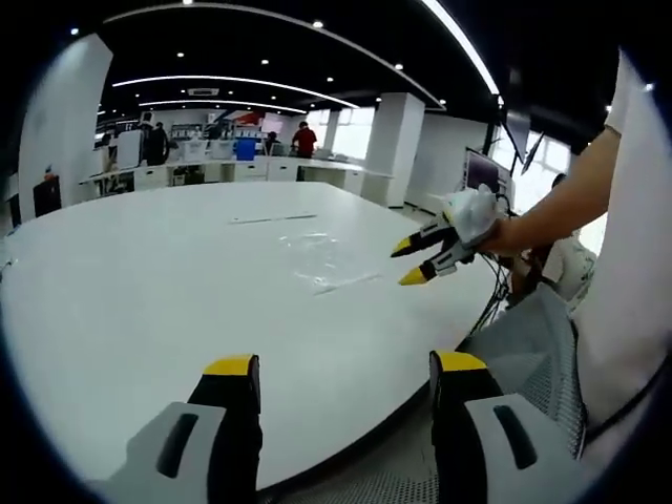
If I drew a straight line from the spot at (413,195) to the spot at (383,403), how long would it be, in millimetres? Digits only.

5307

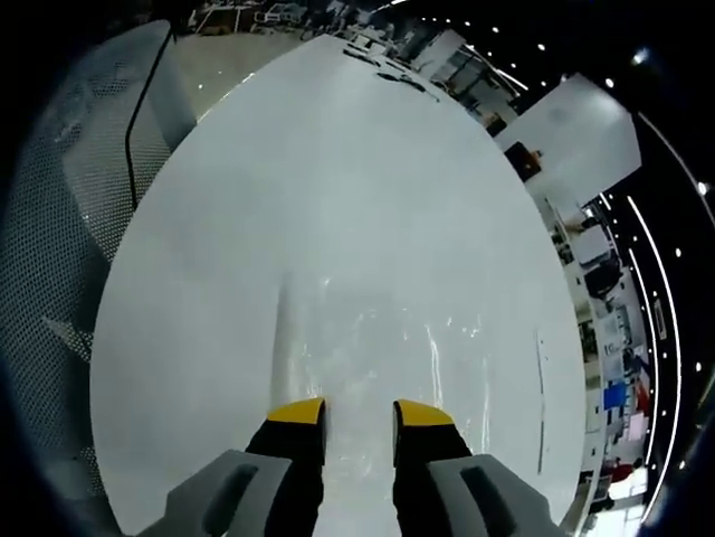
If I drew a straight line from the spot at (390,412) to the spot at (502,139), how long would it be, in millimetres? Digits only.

3476

